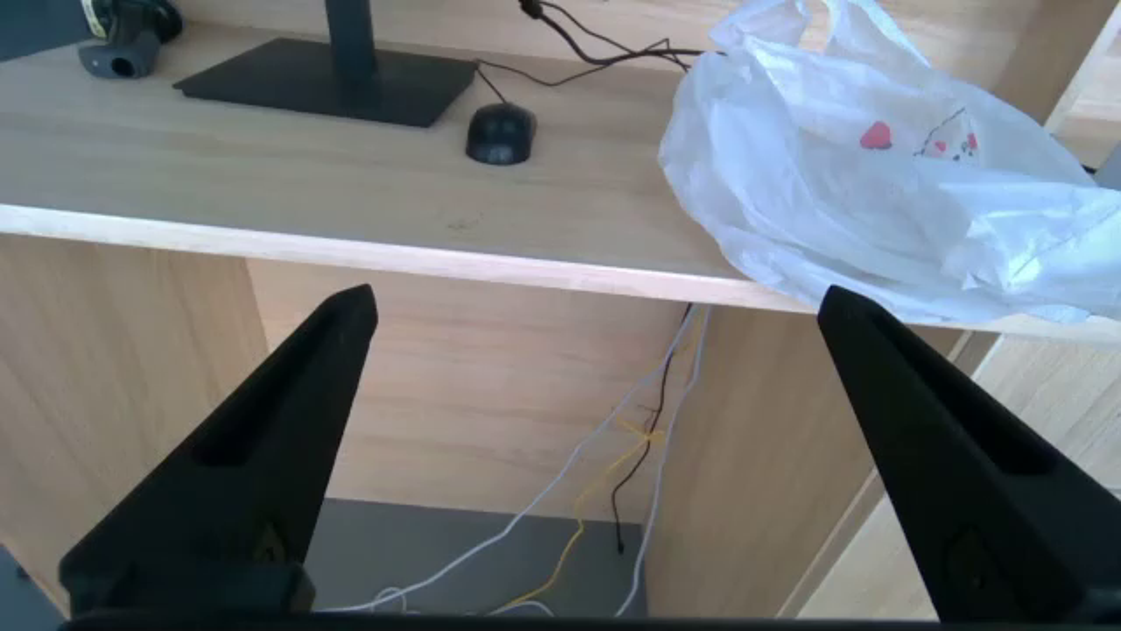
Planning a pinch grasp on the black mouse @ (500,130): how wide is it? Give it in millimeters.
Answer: 47
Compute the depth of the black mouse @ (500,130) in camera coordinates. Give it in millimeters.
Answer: 412
